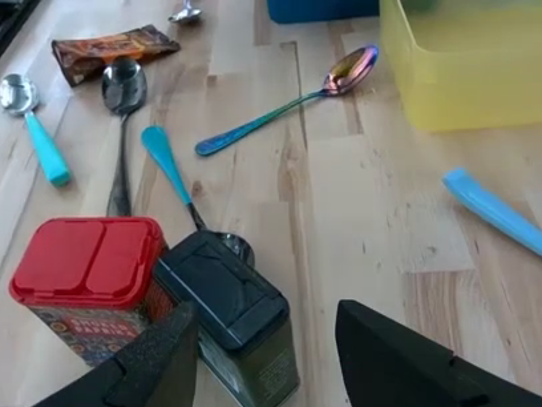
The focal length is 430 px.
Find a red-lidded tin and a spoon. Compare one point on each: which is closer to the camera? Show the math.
Red-lidded tin: at (84, 283), depth ≈ 18.2 cm
Spoon: at (352, 67), depth ≈ 35.7 cm
Comparison: 18.2 < 35.7
Answer: red-lidded tin
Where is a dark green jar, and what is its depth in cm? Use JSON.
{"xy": [202, 273], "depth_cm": 17.4}
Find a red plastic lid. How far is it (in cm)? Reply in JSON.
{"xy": [89, 254], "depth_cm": 19.1}
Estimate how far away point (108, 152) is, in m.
0.371
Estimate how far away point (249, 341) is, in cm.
15.4
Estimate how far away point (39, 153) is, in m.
0.364
